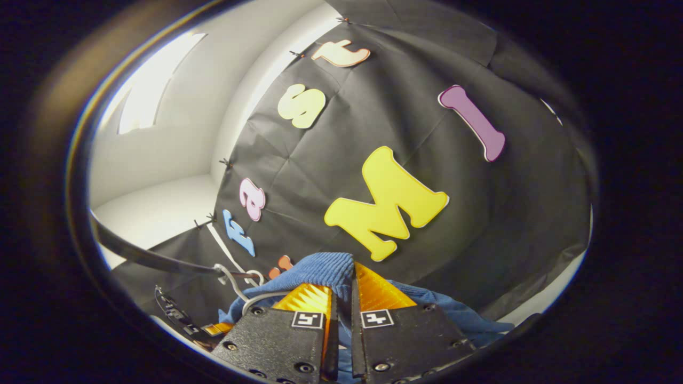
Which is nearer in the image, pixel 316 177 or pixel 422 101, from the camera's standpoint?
pixel 422 101

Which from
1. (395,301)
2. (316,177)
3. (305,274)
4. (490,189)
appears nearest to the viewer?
(395,301)

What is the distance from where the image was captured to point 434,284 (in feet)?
1.625

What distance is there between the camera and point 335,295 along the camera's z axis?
93mm

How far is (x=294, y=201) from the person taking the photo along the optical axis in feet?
2.156

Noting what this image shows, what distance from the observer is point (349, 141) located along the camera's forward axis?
1.784ft

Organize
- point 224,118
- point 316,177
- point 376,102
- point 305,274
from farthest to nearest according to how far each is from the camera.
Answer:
point 224,118 > point 316,177 > point 376,102 > point 305,274

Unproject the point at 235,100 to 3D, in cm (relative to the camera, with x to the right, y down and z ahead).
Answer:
(-130.0, -131.4, 144.8)

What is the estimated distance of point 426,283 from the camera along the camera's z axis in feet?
1.655

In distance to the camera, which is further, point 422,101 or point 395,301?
point 422,101

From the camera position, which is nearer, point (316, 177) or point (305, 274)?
point (305, 274)

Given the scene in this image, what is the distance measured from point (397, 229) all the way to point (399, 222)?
2.7cm

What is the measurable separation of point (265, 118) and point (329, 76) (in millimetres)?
373

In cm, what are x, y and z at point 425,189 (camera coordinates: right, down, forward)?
(24.7, -2.5, 47.1)

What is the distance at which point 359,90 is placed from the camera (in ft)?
1.632

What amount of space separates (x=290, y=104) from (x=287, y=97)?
51mm

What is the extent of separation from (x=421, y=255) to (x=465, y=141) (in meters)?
0.444

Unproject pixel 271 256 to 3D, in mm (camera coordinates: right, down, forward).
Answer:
(-363, 347, 772)

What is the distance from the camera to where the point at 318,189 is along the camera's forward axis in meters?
0.609

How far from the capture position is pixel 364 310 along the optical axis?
0.073m

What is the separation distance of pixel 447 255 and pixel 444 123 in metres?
0.489

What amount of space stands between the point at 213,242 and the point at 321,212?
3.017 ft

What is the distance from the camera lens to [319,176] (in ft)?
1.980
